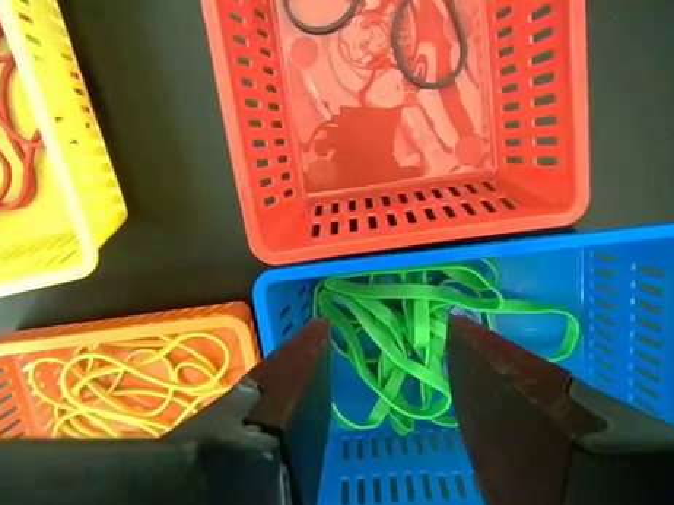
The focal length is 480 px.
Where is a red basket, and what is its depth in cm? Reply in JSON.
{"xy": [385, 165], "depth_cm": 20.6}
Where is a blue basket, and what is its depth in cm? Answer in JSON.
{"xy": [622, 276], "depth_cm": 19.3}
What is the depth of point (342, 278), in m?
0.208
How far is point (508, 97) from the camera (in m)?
0.187
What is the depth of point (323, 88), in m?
0.201
